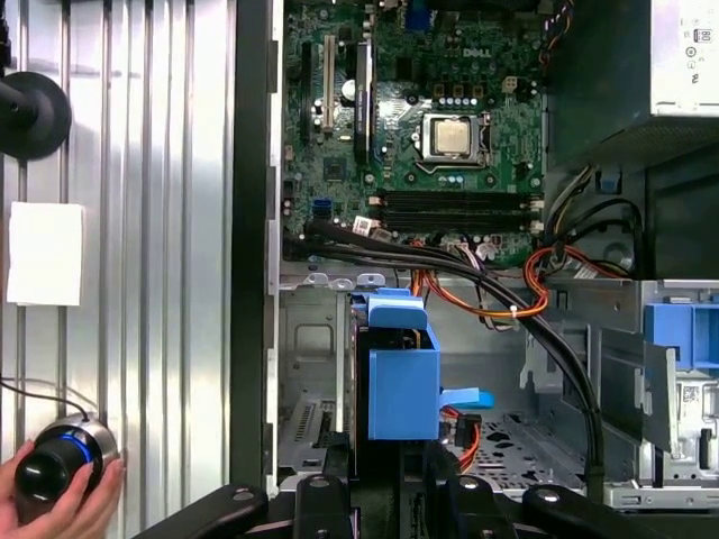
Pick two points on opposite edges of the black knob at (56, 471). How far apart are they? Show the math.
True span ≈ 4.1 cm
Opposite edges: (33, 451), (69, 483)
Apparent span = √((69 - 33)² + (483 - 451)²) = 48 px
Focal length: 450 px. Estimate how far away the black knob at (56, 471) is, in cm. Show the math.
Depth = focal length · true span / apparent span = 450 · 4.1 / 48 = 38.4 cm
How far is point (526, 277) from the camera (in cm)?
38.2
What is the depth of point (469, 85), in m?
0.418
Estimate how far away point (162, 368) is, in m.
0.432
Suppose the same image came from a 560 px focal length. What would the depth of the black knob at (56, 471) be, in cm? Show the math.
Depth = focal length · true span / apparent span = 560 · 4.1 / 48 = 47.8 cm
